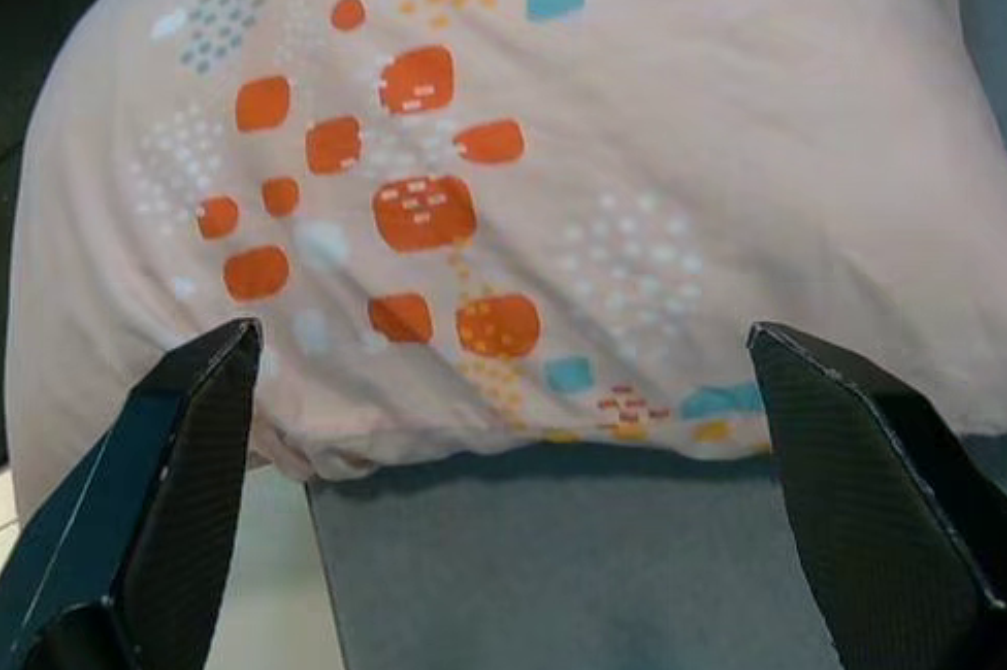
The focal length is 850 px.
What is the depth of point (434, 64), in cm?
38.2
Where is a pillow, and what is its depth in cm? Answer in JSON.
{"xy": [566, 79], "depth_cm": 35.9}
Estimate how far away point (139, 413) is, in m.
0.087
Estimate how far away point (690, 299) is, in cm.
33.1
